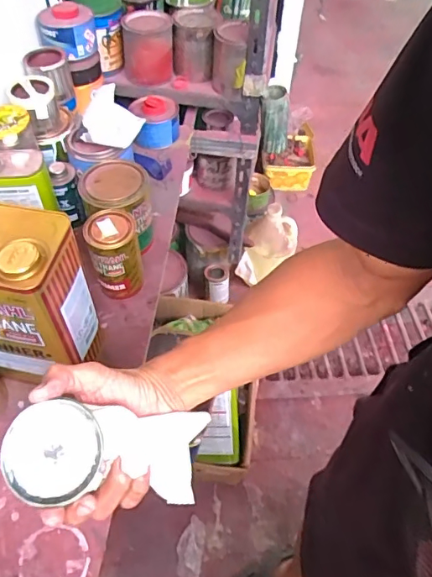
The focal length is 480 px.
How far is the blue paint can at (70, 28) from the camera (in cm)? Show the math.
Edges: (37, 31), (96, 31)
Real size: about 11.0 cm
Size in the image = 96 - 37 = 59 px
Distance = focal length * real size / size in the image = 480 * 11.0 / 59 = 89.5 cm
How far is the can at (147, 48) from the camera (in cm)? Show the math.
Edges: (147, 10), (147, 86)
Real size: about 16.1 cm
Size in the image = 86 - 10 = 76 px
Distance = focal length * real size / size in the image = 480 * 16.1 / 76 = 101.7 cm
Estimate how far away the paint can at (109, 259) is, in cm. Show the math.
Edges: (104, 210), (123, 299)
Real size: about 13.5 cm
Size in the image = sqrt((123 - 104)^2 + (299 - 210)^2) = 91 px
Distance = focal length * real size / size in the image = 480 * 13.5 / 91 = 71.2 cm
